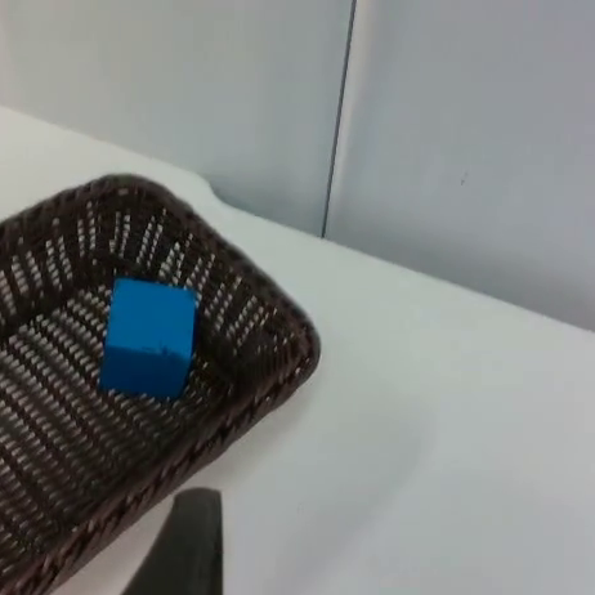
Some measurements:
- In this image, is the big blue block located at 150,340 narrower than 0.11 m? Answer in JSON.
- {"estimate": true}
